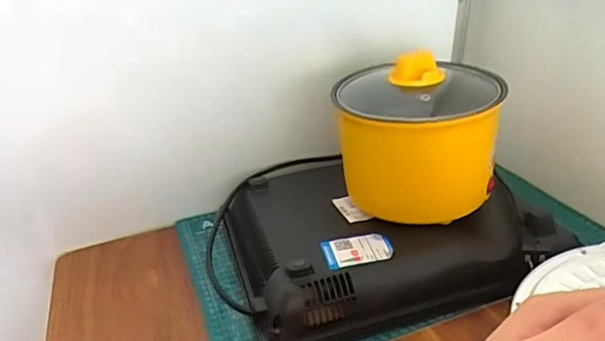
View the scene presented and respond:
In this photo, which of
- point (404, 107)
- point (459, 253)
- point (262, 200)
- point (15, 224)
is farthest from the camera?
point (15, 224)

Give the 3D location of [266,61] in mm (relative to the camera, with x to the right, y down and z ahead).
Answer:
(-31, -94, 459)

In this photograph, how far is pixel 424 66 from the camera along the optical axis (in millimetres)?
502

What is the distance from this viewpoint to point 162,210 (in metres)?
0.791

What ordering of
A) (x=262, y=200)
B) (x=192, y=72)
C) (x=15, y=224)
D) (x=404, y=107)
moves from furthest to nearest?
(x=15, y=224)
(x=262, y=200)
(x=404, y=107)
(x=192, y=72)

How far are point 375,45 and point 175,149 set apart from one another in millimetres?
265

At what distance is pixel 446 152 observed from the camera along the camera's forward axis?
1.576 ft

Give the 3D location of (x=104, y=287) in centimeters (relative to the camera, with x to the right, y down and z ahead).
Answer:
(-22.4, 13.3, 60.1)

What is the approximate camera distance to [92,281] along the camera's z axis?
61.3 centimetres

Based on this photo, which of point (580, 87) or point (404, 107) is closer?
point (404, 107)

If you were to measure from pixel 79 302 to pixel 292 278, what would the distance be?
11.07 inches

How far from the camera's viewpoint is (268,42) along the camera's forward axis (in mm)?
419

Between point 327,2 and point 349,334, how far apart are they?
0.935 ft

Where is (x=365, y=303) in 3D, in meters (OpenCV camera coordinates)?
(0.059, 0.125, 0.499)

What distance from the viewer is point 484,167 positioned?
0.508 meters

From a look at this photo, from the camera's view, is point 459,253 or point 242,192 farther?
point 242,192

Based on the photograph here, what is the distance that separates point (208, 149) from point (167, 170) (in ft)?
0.296

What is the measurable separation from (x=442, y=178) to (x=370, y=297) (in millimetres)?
131

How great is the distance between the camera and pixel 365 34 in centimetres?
51.4

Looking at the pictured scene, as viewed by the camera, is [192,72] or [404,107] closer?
[192,72]

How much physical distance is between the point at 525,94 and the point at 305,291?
37.6cm

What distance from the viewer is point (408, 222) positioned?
527 mm

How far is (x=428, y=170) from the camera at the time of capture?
0.487 meters
